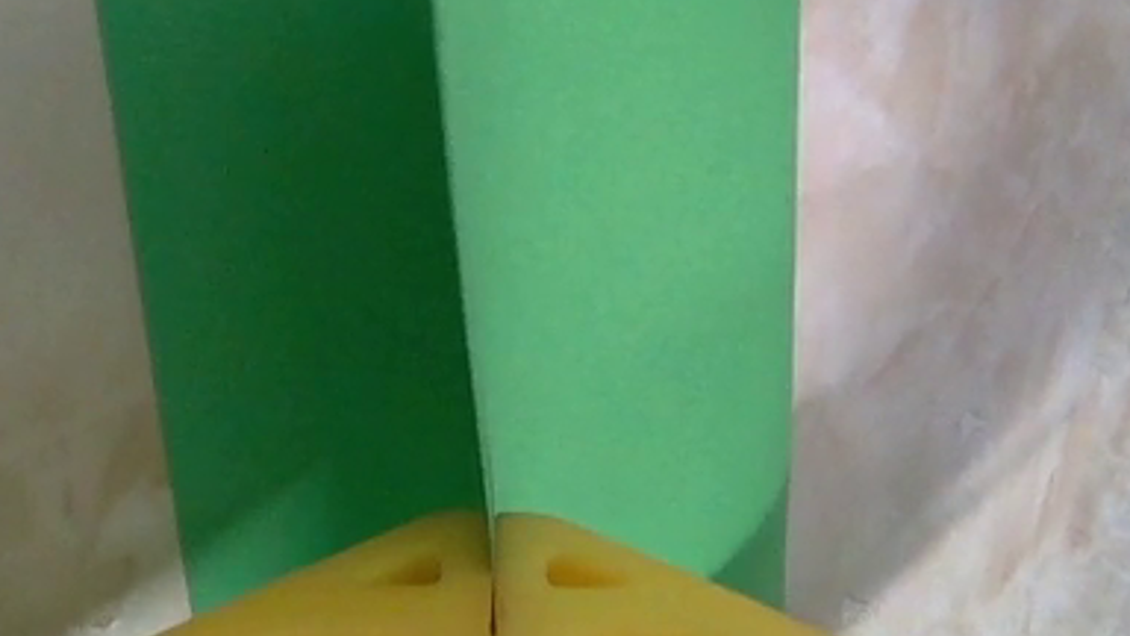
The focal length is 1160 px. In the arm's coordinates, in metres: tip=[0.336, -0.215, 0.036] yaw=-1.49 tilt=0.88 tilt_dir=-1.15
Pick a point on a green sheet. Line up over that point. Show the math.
Green sheet: pixel (460, 119)
Going straight down, the gripper lands at: (345, 501)
Offset right in the picture ≈ 0.012 m
Offset up in the picture ≈ 0.034 m
Picture right, in the arm's axes = (cos(yaw), sin(yaw)) = (cos(-1.49), sin(-1.49)) = (0.081, -0.997)
Picture up, in the arm's axes = (-sin(yaw), cos(yaw)) = (0.997, 0.081)
Move = offset right * picture right + offset up * picture up = 0.012 * (0.081, -0.997) + 0.034 * (0.997, 0.081) = (0.035, -0.009) m
Target = tip + move = (0.336, -0.215) + (0.035, -0.009) = (0.371, -0.224) m
Length of the move = sqrt(0.035^2 + (-0.009)^2) = 0.036 m
Lined up already (within 0.02 m)? 0.036 >= 0.02, so no
